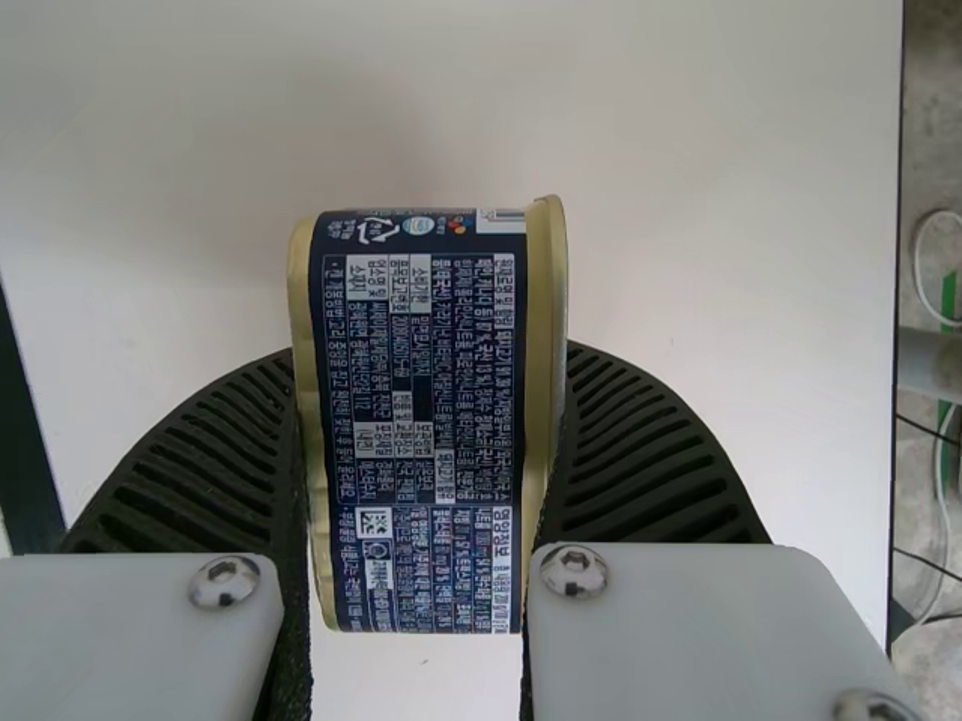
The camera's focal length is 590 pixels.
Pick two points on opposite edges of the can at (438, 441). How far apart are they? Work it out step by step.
Physical size: about 7.9 cm
Opposite edges: (423, 209), (452, 631)
Apparent size = sqrt((452 - 423)^2 + (631 - 209)^2) = 423 px
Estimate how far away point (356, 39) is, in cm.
18.1
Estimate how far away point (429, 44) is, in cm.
18.3
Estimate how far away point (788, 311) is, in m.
0.21
